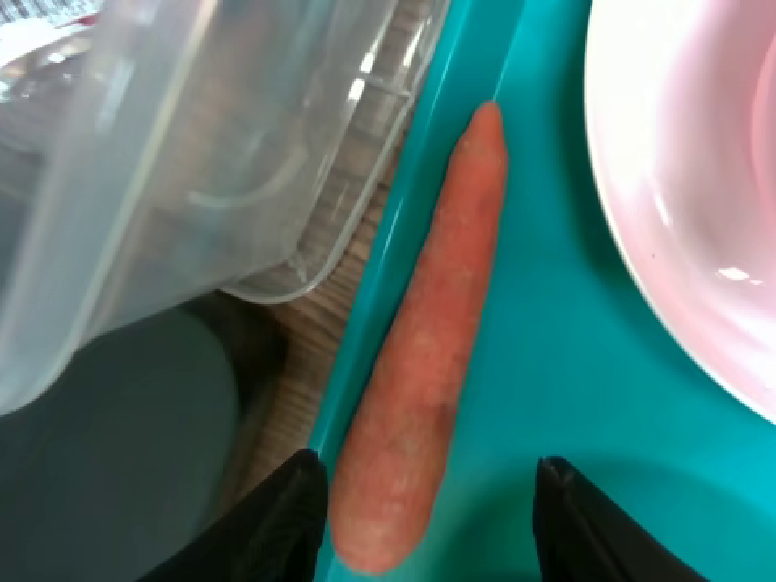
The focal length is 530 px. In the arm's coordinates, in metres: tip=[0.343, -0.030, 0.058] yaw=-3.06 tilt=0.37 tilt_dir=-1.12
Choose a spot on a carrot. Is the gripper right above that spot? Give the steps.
Carrot: pixel (392, 463)
Going straight down, the gripper lands at: (449, 406)
Offset right in the image ≈ -0.013 m
Offset up in the image ≈ -0.013 m
Image right, in the arm's axes = (cos(yaw), sin(yaw)) = (cos(-3.06), sin(-3.06)) = (-0.997, -0.082)
Image up, in the arm's axes = (-sin(yaw), cos(yaw)) = (0.082, -0.997)
Move = offset right * image right + offset up * image up = -0.013 * (-0.997, -0.082) + (-0.013) * (0.082, -0.997) = (0.012, 0.014) m
Goal = tip + move = (0.343, -0.030) + (0.012, 0.014) = (0.355, -0.016) m
Length of the move = sqrt(0.012^2 + 0.014^2) = 0.018 m
Lined up (within 0.02 m)? 0.018 < 0.02, so yes
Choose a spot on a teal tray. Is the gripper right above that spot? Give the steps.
Teal tray: pixel (589, 393)
Going straight down, the gripper lands at: (449, 406)
Offset right in the image ≈ 0.038 m
Offset up in the image ≈ 0.000 m
Image right, in the arm's axes = (cos(yaw), sin(yaw)) = (cos(-3.06), sin(-3.06)) = (-0.997, -0.082)
Image up, in the arm's axes = (-sin(yaw), cos(yaw)) = (0.082, -0.997)
Move = offset right * image right + offset up * image up = 0.038 * (-0.997, -0.082) + 0.000 * (0.082, -0.997) = (-0.038, -0.003) m
Goal = tip + move = (0.343, -0.030) + (-0.038, -0.003) = (0.305, -0.033) m
Length of the move = sqrt((-0.038)^2 + (-0.003)^2) = 0.038 m
Lined up (within 0.02 m)? 0.038 >= 0.02, so no
